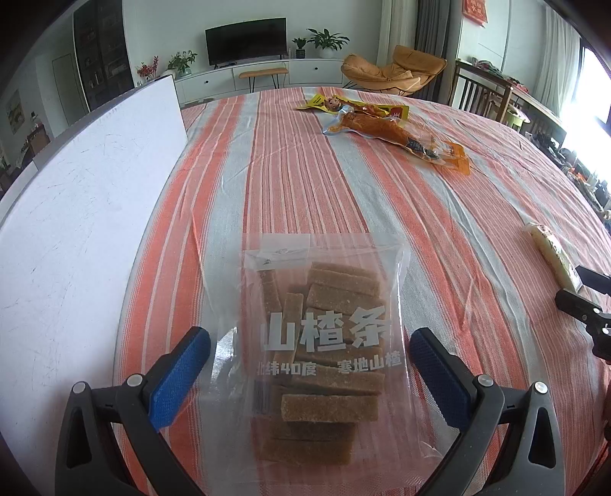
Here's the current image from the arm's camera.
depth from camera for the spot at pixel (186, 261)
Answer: 0.135m
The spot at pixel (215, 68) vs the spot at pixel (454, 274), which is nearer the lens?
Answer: the spot at pixel (454, 274)
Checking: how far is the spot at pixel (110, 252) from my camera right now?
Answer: 0.107m
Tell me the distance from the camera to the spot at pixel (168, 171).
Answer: 0.194m
